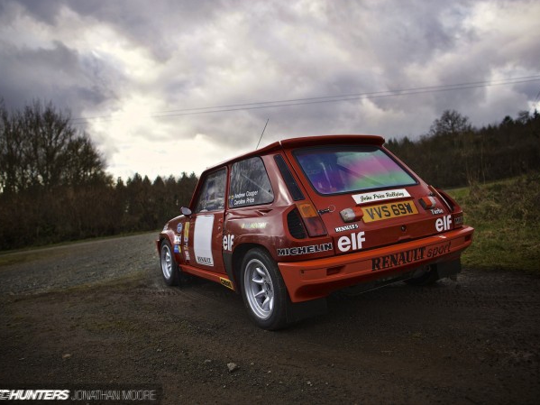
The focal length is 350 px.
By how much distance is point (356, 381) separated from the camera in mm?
2237

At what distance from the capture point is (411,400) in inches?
77.0

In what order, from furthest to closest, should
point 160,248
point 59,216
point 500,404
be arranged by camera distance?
point 59,216
point 160,248
point 500,404

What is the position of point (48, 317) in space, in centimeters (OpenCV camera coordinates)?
(-283, 146, 450)

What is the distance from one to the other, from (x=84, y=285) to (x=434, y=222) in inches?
232

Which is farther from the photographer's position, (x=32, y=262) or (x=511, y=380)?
(x=32, y=262)

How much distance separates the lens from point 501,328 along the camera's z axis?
2.66 metres

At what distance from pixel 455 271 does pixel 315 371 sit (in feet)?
6.23

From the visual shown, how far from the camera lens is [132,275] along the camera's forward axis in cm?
673

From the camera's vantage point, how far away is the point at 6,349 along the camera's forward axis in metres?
3.46

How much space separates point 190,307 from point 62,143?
109ft

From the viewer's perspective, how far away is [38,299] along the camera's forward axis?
562 centimetres

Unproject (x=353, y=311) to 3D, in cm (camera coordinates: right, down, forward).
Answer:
(81, 106, 345)

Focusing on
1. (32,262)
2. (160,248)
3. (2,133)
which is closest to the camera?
(160,248)

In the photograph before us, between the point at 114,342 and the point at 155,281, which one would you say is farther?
the point at 155,281

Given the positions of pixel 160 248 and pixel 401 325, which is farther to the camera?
pixel 160 248

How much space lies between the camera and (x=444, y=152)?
27.1 metres

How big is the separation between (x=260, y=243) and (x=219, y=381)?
1.10 m

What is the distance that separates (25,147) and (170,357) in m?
33.7

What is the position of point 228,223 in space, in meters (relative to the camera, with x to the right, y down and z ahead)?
(-0.43, 0.22, 3.67)

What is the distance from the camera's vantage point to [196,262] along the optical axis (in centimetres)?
452

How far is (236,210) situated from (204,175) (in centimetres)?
122

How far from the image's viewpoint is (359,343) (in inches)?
109
